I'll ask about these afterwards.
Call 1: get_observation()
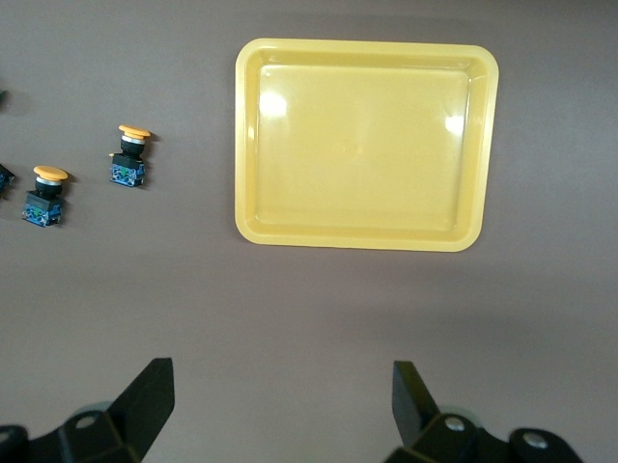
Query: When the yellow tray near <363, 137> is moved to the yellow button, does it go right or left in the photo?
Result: left
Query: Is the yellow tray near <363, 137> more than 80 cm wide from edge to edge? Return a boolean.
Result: false
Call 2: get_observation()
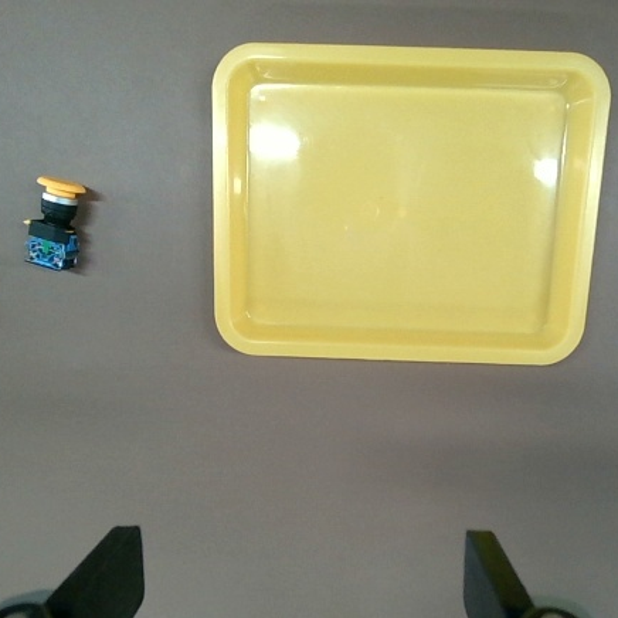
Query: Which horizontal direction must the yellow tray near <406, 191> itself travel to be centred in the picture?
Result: left
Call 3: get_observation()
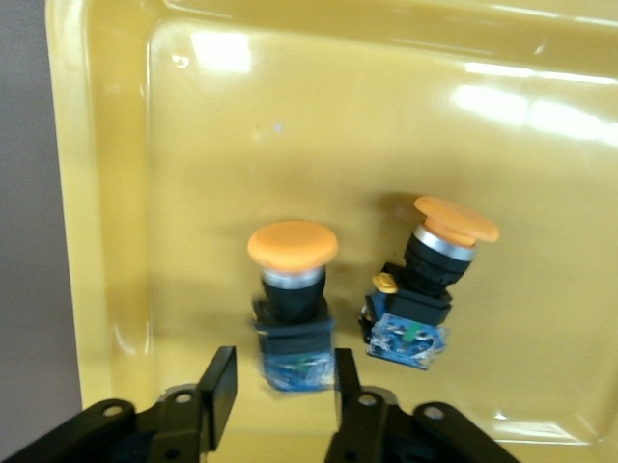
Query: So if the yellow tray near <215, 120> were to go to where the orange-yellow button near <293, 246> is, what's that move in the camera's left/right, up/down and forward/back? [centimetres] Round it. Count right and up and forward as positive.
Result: [4, -6, 0]
